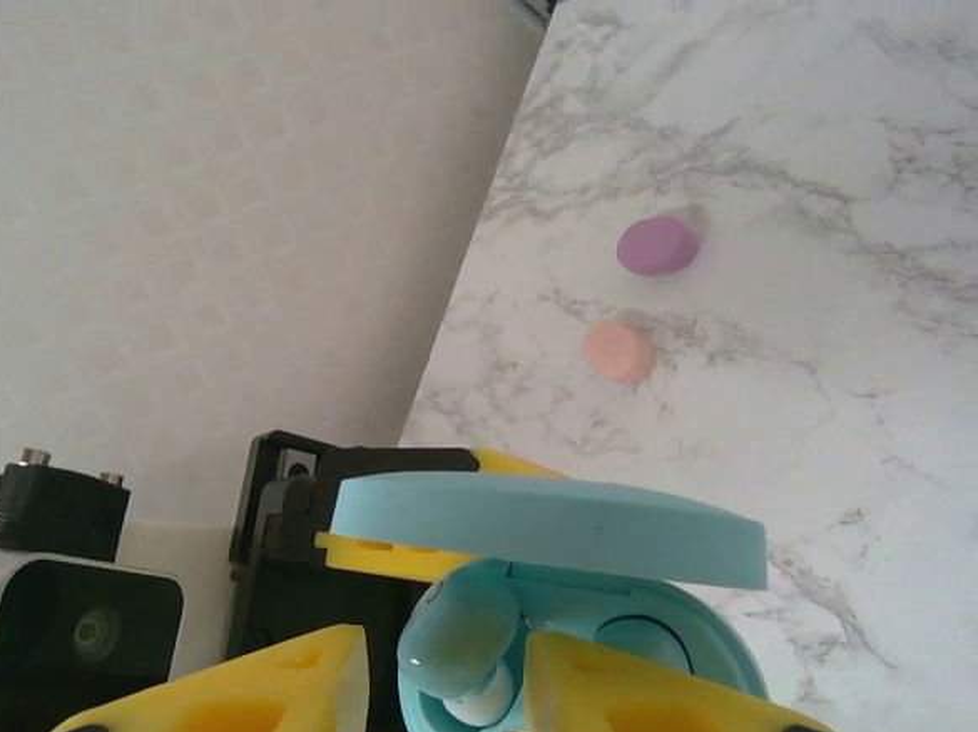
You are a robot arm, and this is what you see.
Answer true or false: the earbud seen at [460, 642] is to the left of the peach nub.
True

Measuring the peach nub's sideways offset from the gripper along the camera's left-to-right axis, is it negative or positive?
Positive

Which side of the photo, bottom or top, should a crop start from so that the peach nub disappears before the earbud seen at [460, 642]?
Top

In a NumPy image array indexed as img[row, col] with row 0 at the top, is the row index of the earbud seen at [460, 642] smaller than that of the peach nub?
No

